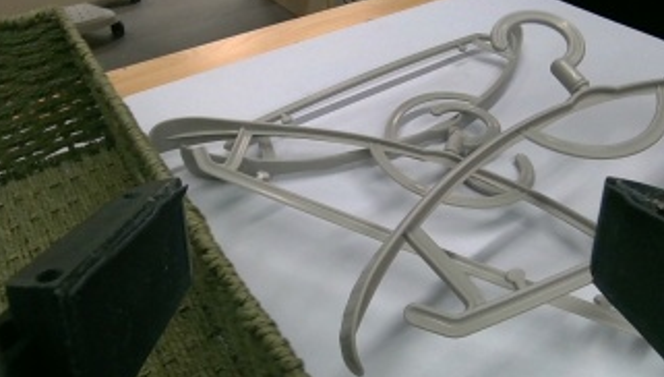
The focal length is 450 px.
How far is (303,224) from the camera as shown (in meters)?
0.326

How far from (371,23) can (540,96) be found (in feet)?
0.753

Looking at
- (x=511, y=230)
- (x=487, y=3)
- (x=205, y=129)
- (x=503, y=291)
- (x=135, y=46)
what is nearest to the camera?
(x=503, y=291)

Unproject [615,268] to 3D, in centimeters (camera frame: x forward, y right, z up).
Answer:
(8.6, 5.5, -1.6)

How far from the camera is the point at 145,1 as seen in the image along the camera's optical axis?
199.3 cm

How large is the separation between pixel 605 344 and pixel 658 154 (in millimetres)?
216

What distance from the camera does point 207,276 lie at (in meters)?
0.179

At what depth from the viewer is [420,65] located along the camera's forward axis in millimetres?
491

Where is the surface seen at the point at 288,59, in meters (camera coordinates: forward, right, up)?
(0.495, -0.048, 0.144)

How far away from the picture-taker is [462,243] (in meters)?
0.316

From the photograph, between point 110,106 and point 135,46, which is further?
point 135,46

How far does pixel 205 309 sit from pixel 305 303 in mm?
59

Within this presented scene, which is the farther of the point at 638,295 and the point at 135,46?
the point at 135,46

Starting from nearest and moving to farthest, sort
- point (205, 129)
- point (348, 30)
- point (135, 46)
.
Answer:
point (205, 129) < point (348, 30) < point (135, 46)

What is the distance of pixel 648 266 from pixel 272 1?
2158 millimetres

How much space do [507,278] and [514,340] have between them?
0.118 ft

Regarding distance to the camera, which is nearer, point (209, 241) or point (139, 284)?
point (139, 284)

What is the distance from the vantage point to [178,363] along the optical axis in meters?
0.248

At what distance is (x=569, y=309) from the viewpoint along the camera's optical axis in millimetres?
269

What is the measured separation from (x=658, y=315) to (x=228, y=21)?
199.2 centimetres

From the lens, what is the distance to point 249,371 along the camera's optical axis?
206mm

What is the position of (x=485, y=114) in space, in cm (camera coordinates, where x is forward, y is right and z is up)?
(39.7, 13.8, 6.6)

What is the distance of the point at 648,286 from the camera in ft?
0.257
